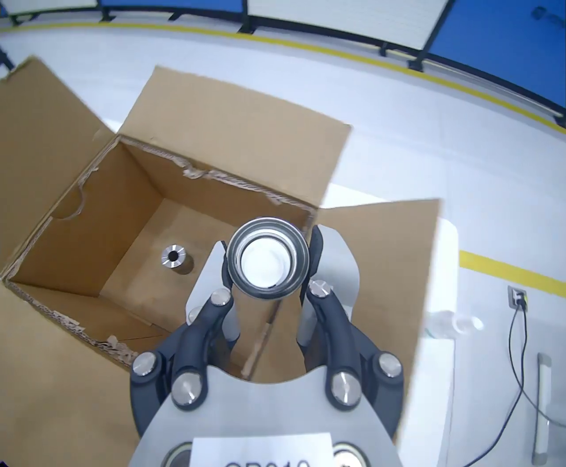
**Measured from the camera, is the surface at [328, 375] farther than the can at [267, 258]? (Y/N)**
N

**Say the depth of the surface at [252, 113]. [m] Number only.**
0.282

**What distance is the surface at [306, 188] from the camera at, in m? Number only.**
0.259

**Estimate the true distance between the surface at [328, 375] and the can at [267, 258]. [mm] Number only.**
54

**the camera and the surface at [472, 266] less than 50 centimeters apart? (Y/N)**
N

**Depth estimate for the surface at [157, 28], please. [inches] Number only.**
67.3

